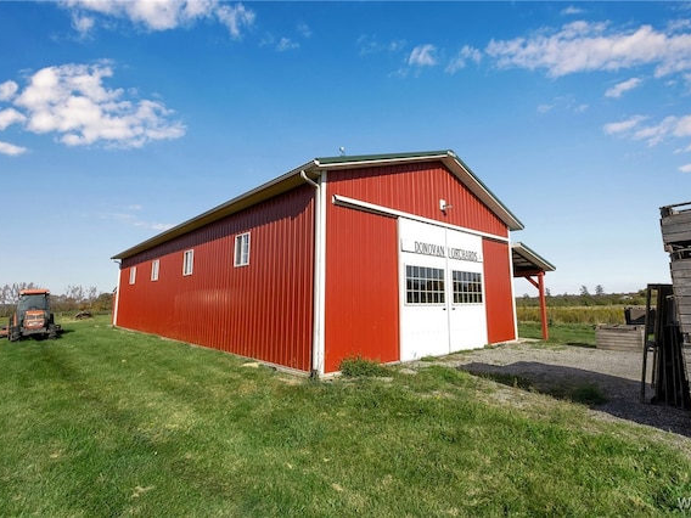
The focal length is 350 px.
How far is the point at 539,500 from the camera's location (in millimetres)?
2778

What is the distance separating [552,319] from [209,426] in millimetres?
27529

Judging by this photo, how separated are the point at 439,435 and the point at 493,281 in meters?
10.00

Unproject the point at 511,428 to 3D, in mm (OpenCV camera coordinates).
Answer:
(2006, 2045, 4150)

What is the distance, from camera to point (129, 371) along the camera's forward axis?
26.7ft

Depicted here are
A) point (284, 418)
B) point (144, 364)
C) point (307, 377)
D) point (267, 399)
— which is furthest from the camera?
point (144, 364)

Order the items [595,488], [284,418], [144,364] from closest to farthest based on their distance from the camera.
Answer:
[595,488] → [284,418] → [144,364]

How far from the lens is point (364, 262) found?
8503 millimetres

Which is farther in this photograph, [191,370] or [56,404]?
[191,370]

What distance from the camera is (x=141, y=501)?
9.86 feet

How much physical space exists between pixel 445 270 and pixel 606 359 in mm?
5094

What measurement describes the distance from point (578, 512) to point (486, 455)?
1010 mm

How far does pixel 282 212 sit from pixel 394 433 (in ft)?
20.1

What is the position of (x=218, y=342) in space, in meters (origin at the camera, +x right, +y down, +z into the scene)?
(-3.91, 2.57, 11.07)

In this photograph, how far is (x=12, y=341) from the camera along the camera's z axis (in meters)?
14.9

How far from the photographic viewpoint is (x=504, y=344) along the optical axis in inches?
504

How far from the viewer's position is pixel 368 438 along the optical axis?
412cm

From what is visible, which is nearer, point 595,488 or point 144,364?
point 595,488

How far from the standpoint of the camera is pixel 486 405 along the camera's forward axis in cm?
504

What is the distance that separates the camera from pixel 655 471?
312cm

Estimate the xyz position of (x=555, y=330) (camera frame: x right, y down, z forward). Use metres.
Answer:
(12.23, 4.13, 19.91)

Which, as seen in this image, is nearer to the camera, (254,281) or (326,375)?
(326,375)

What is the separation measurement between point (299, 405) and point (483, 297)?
9.02 meters
